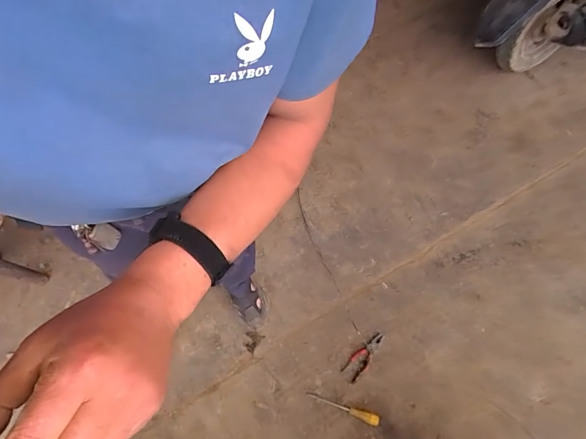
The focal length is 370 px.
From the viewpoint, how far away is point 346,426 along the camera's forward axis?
126.8 cm

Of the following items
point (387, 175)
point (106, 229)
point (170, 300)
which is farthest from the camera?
point (387, 175)

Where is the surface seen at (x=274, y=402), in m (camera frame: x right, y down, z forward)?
(-0.062, 0.631, 1.285)

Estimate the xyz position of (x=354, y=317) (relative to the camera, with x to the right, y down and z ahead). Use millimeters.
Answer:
(227, 362, 1370)

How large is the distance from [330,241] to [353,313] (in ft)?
0.978

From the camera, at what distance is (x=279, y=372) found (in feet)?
4.333

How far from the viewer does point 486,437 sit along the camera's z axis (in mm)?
1302

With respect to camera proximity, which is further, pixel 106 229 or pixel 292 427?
pixel 292 427

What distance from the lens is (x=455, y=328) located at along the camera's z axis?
141.8cm

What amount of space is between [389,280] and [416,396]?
1.374 ft

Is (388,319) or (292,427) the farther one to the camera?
(388,319)

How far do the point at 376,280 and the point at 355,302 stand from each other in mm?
142

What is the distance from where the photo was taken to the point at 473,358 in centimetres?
139.9

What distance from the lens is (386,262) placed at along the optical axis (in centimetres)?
150.2

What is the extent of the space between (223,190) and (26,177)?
14.9 centimetres

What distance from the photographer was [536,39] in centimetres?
162.9

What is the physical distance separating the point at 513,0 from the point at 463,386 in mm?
1441

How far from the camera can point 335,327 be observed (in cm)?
137.7

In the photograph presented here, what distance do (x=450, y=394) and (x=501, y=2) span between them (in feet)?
4.871

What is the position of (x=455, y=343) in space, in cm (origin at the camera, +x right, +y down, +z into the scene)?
(61.0, 46.8, 140.2)

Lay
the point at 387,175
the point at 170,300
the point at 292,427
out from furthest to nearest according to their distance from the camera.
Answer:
1. the point at 387,175
2. the point at 292,427
3. the point at 170,300

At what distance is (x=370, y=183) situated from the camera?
1609 mm

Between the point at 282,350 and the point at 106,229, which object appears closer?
the point at 106,229
